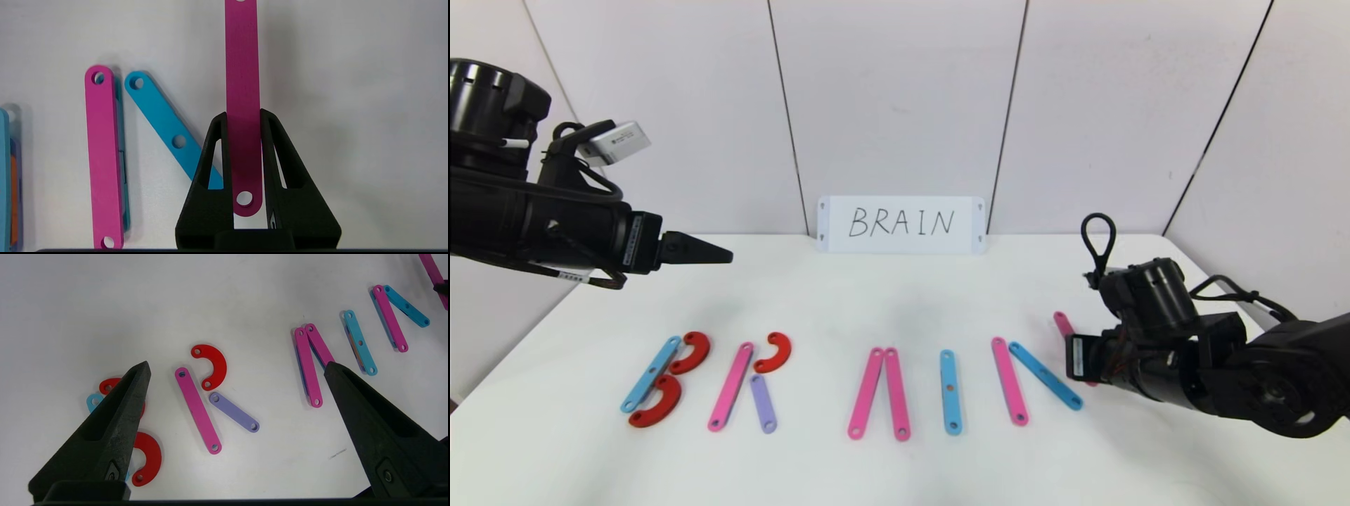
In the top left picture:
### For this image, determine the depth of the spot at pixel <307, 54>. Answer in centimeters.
Approximately 16 cm

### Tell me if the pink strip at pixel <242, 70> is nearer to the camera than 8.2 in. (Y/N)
Y

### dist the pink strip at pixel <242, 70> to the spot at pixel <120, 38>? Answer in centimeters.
Approximately 10 cm

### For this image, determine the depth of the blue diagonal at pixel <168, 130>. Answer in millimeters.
Approximately 156 mm

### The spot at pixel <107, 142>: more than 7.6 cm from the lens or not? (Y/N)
Y

